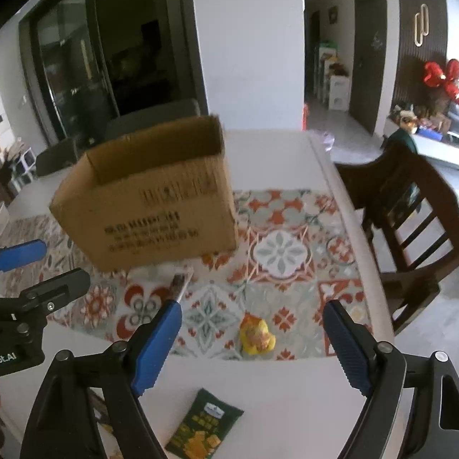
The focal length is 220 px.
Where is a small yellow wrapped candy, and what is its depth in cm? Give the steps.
Location: (257, 337)
Edges: (238, 334), (273, 334)
Apparent size = 273 - 238 = 35 px
Physical size ≈ 3.6 cm
Depth = focal length × physical size / apparent size = 220 × 3.6 / 35 = 22.6 cm
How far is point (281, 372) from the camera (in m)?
0.202
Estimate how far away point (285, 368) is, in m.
0.204
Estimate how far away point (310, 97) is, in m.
3.325
